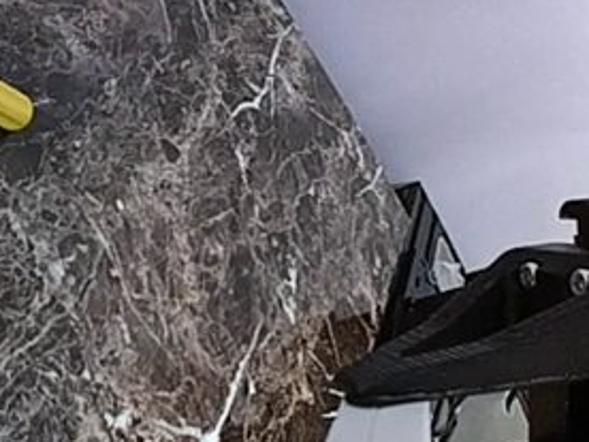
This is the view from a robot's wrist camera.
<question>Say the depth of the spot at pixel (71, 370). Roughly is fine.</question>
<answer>33 cm.</answer>
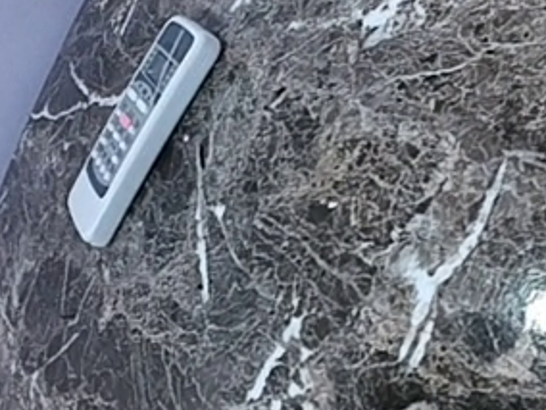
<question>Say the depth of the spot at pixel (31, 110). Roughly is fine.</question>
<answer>57 cm.</answer>
